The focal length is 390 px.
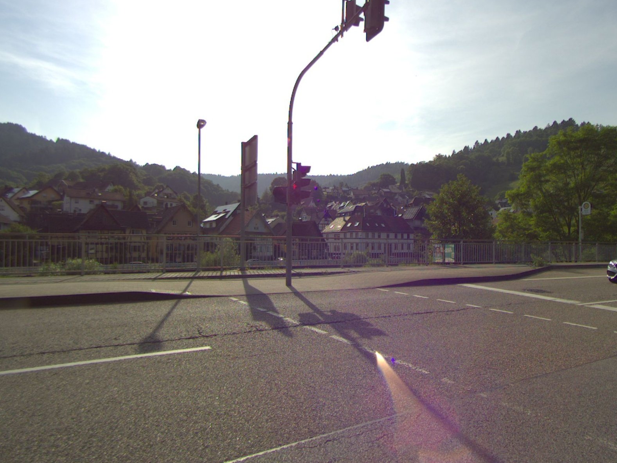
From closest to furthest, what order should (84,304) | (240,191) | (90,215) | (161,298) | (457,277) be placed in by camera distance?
(84,304), (161,298), (457,277), (240,191), (90,215)

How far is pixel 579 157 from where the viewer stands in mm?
27143

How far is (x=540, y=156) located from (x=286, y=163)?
1101 inches

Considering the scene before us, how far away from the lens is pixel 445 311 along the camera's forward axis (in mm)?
7265

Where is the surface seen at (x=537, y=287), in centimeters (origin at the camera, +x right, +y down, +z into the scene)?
(675, 159, 1091)

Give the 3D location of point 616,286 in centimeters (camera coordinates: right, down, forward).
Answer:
(958, 164, 1136)

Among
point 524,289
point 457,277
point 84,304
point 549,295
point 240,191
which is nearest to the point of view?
point 84,304

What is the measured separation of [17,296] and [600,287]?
14658mm

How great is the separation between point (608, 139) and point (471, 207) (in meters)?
11.0

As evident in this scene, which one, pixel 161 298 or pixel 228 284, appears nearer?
pixel 161 298

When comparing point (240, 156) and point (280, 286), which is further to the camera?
point (240, 156)

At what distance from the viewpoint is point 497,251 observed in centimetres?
2393

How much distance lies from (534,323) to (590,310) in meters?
2.18

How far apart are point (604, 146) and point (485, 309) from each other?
82.2 feet

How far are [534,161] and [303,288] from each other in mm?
28271

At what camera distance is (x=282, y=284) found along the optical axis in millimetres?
10758

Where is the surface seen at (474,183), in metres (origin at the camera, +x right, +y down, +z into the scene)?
(11.35, -3.15, 25.60)

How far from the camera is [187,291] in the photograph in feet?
29.7

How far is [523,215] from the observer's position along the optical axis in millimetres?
31667

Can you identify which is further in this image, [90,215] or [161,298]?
[90,215]

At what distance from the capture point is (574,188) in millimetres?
26782

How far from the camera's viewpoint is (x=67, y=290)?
8.05 m

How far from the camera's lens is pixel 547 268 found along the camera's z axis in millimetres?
17181
